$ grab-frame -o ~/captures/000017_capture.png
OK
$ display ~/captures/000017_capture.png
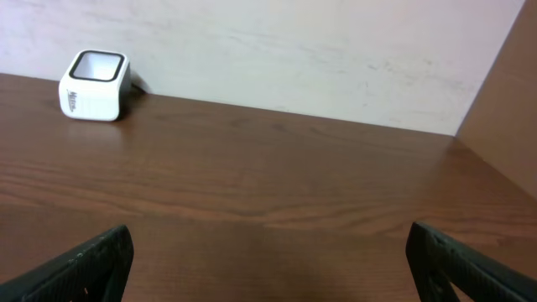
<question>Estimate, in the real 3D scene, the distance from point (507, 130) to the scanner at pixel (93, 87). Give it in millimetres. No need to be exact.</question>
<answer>~765 mm</answer>
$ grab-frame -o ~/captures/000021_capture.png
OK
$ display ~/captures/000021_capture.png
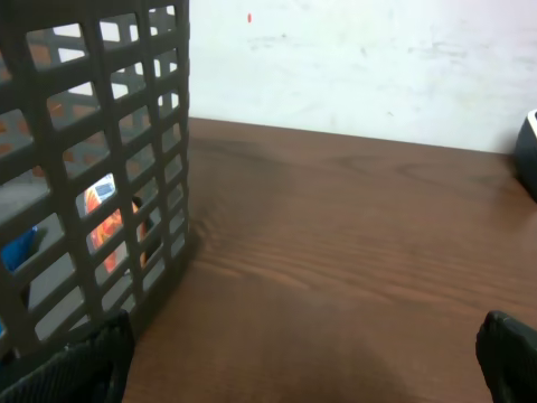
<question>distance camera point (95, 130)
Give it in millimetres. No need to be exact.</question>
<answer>~174 mm</answer>
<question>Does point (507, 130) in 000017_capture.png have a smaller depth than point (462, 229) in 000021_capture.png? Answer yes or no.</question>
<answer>No</answer>
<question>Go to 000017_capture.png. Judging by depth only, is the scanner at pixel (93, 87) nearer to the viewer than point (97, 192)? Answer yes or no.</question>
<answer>No</answer>
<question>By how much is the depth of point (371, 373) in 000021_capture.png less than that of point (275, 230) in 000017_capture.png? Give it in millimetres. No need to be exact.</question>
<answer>60 mm</answer>
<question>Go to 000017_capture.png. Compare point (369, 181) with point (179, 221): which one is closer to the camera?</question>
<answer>Point (179, 221)</answer>
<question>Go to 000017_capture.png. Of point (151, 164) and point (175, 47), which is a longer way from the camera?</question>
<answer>Point (175, 47)</answer>
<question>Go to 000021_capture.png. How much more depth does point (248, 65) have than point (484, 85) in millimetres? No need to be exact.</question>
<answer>~85 mm</answer>
